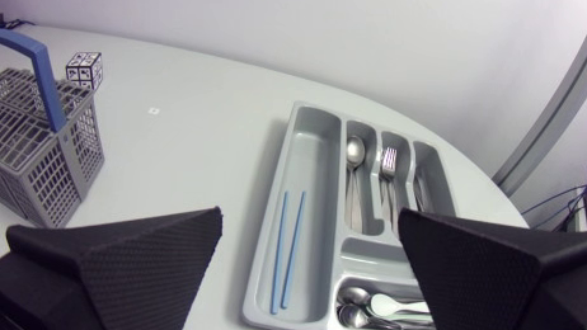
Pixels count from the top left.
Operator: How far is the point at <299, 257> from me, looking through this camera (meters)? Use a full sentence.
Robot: The point at <299, 257> is at a depth of 0.342 m.
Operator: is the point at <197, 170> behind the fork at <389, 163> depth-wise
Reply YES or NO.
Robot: NO.
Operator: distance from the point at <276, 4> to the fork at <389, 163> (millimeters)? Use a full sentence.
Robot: As the crow flies, the point at <276, 4> to the fork at <389, 163> is 426 mm.
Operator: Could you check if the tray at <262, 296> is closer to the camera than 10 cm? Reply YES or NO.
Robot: NO.
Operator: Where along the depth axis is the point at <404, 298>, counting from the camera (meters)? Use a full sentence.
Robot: The depth of the point at <404, 298> is 0.313 m.
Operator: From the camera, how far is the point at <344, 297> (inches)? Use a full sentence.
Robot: The range from the camera to the point at <344, 297> is 11.7 in.
